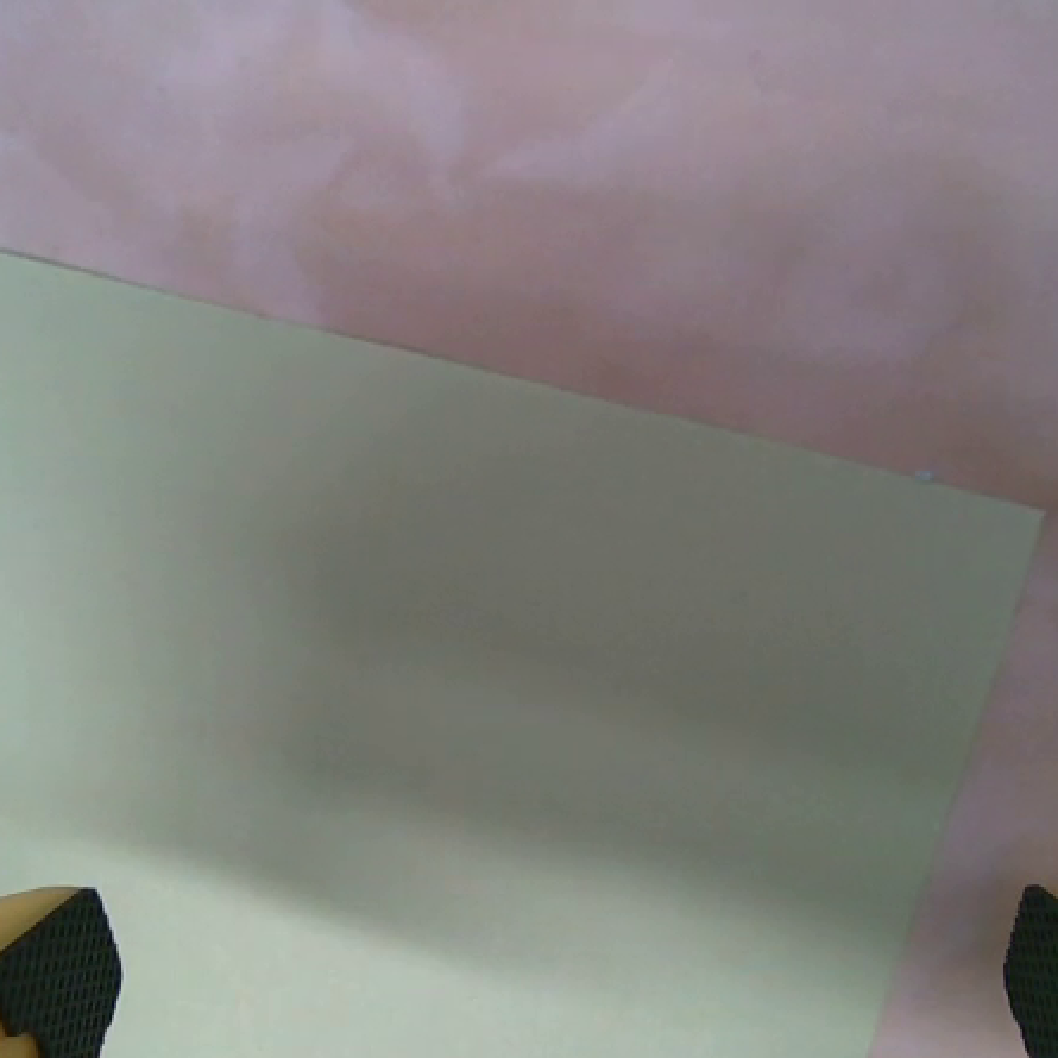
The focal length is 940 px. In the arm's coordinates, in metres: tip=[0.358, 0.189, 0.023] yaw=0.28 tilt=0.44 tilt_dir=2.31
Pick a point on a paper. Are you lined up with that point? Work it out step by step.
Paper: at (493, 735)
Spot straight below the gripper: (588, 884)
Offset right in the picture ≈ -0.011 m
Offset up in the picture ≈ 0.017 m
Picture right, in the arm's axes = (cos(yaw), sin(yaw)) = (cos(0.28), sin(0.28)) = (0.961, 0.276)
Picture up, in the arm's axes = (-sin(yaw), cos(yaw)) = (-0.276, 0.961)
Move = offset right × picture right + offset up × picture up = -0.011 × (0.961, 0.276) + 0.017 × (-0.276, 0.961) = (-0.015, 0.013) m
Target = tip + move = (0.358, 0.189) + (-0.015, 0.013) = (0.343, 0.202) m
Distance to move = √((-0.015)² + 0.013²) = 0.01985 m
Lined up (within 0.02 m)? 0.01985 < 0.02, so yes
